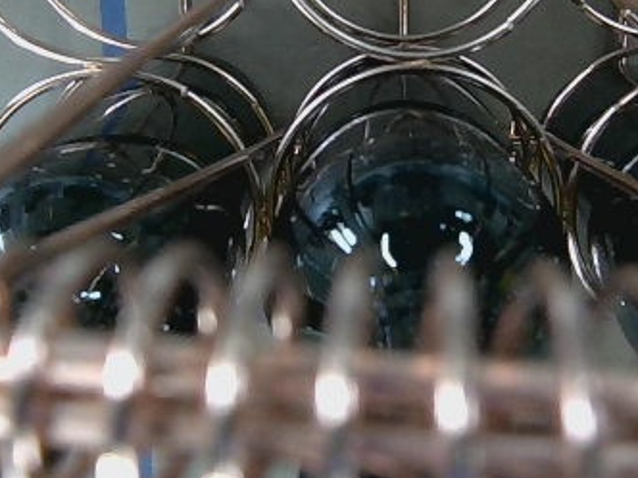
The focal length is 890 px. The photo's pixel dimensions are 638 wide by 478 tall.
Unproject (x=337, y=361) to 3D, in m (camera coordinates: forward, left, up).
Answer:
(0.119, -0.002, -0.016)

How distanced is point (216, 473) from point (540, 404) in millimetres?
43

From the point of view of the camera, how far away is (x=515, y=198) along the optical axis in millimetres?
200

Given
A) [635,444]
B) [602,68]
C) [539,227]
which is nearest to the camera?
[635,444]

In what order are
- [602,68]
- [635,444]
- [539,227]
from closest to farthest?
[635,444]
[539,227]
[602,68]

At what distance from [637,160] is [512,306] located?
82 millimetres

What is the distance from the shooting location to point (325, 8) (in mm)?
342

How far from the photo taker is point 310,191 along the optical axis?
0.216m

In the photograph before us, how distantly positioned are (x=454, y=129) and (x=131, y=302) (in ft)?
0.286

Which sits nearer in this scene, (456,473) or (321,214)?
(456,473)

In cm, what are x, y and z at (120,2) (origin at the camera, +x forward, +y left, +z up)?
(35.3, 7.9, 9.4)

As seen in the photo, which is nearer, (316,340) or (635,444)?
(635,444)

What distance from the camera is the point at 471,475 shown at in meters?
0.115

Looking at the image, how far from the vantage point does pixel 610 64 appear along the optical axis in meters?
0.344

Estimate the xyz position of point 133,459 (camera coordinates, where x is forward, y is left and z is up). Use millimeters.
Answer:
(126, 25, -30)

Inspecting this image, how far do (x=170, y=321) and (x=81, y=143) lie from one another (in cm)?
5.5

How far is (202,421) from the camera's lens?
12.2 cm

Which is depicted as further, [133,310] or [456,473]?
[133,310]

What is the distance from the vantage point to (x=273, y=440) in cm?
11.9

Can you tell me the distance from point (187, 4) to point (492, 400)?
27.0 centimetres

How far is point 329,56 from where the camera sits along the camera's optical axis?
0.353m

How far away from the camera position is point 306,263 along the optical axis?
21.3cm
